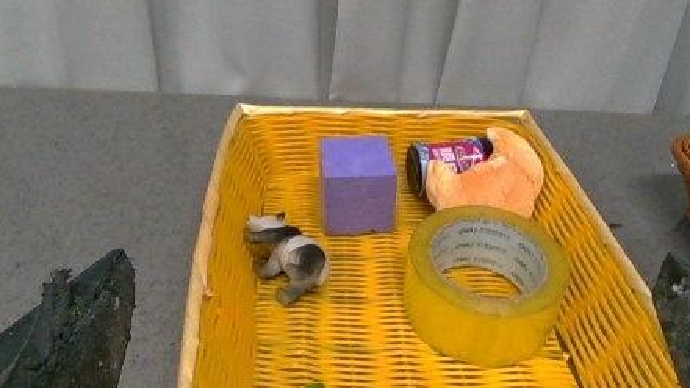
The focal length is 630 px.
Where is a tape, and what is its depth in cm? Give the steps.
Location: (490, 330)
Opposite edges: (408, 263), (558, 308)
Apparent size = sqrt((558 - 408)^2 + (308 - 263)^2) = 157 px
Real size ≈ 10.0 cm
Depth = focal length * real size / apparent size = 630 * 10.0 / 157 = 40.1 cm
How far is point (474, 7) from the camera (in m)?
0.65
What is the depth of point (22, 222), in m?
0.53
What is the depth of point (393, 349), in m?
0.43
